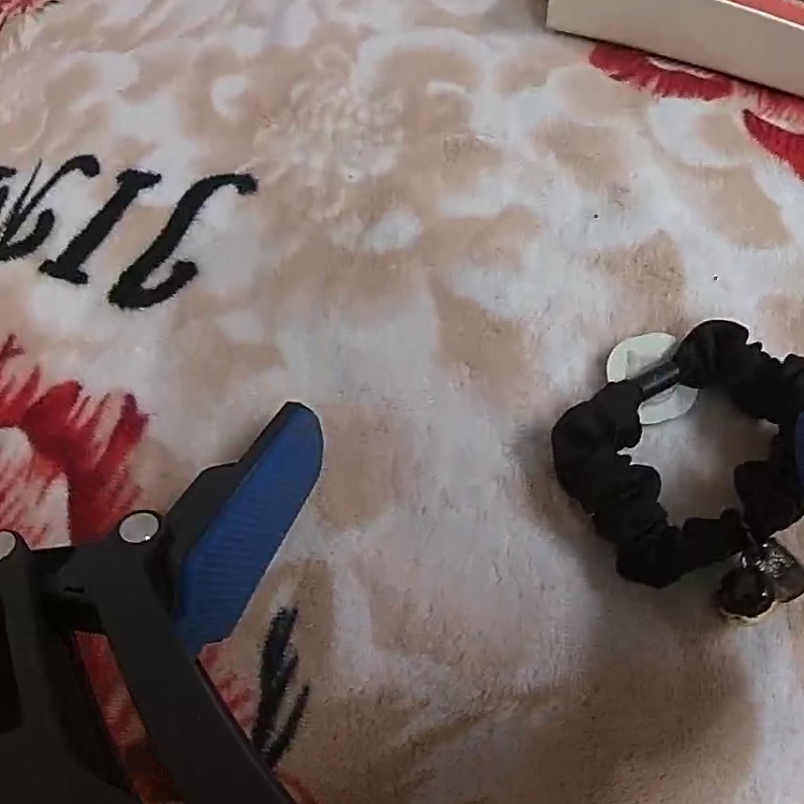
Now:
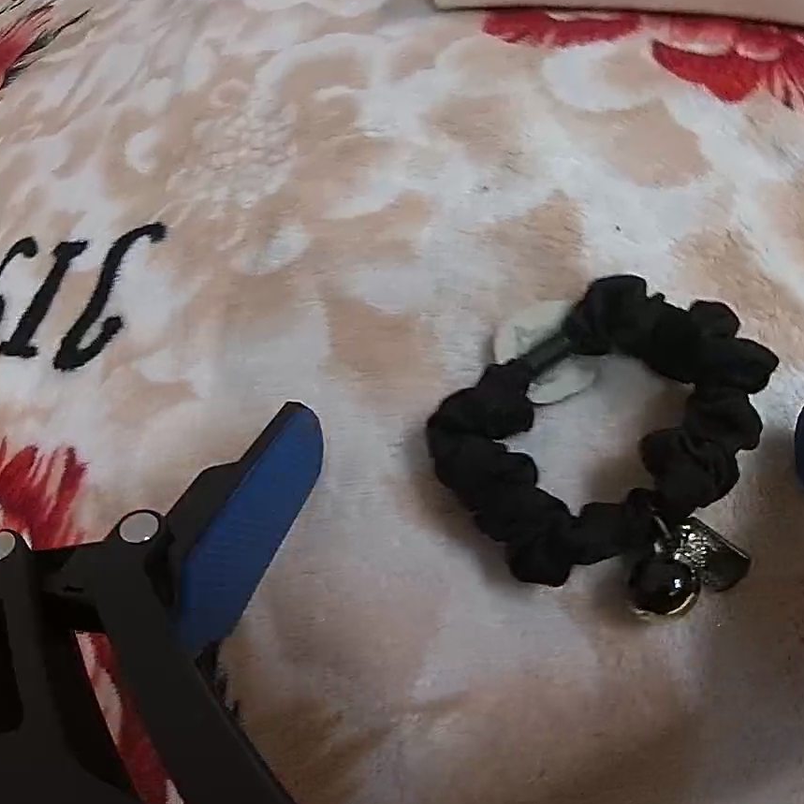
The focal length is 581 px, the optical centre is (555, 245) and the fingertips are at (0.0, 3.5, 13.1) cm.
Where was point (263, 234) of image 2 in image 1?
[367, 214]
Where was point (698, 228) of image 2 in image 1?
[780, 291]
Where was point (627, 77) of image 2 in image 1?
[721, 138]
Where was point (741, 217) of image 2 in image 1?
out of view
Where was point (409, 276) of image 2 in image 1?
[519, 286]
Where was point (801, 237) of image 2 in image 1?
out of view
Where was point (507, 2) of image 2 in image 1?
[616, 39]
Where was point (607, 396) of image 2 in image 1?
[697, 423]
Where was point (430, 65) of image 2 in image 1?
[539, 84]
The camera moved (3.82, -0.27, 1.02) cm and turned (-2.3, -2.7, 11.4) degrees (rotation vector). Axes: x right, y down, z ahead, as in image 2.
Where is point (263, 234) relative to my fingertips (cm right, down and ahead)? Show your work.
Match in image 1: (367, 214)
Lens distortion: too large to triangulate
Estimated depth ≈ 15.6 cm
Right of the camera ≈ -8.6 cm
Down from the camera ≈ -0.3 cm
From the fingertips = (right, down, depth) - fingertips = (-8.6, -0.3, 15.6) - (0.0, 3.5, 13.1) = (-8.6, -3.8, 2.5) cm
Between the fingers? no
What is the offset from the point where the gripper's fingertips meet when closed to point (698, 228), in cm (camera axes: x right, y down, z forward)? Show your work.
Match in image 1: (780, 291)
Lens distortion: too large to triangulate
Estimated depth ≈ 15.4 cm
Right of the camera = (x - centre x) · depth / focal length = (698 - 555) · 15.4 / 581 = 3.8 cm
Down from the camera = (y - centre y) · depth / focal length = (228 - 245) · 15.4 / 581 = -0.5 cm
From the fingertips = (right, down, depth) - fingertips = (3.8, -0.5, 15.4) - (0.0, 3.5, 13.1) = (3.8, -4.0, 2.3) cm
Between the fingers? no
